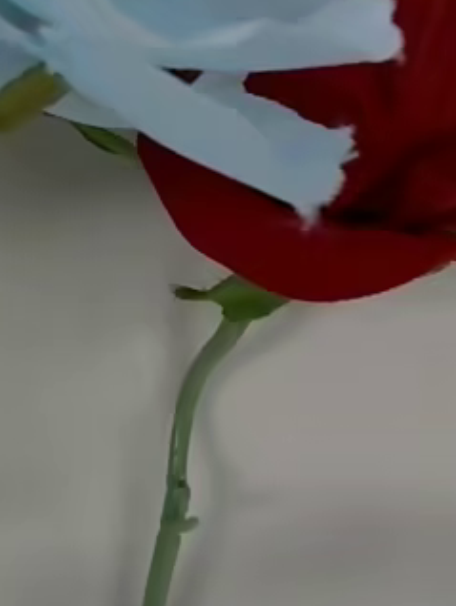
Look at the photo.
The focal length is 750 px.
Prompt: Is the separation between the spot at pixel [426, 366] and the camera under 8.5 centimetres?
Response: no

Prompt: Is the separation between the spot at pixel [260, 517] and the camera under 9 centimetres?
Response: no

Prompt: Is the separation between the spot at pixel [130, 143] and the camera under 30 centimetres?
Response: yes

Prompt: Is the separation between the spot at pixel [422, 366] and the camera under 7 centimetres?
Response: no

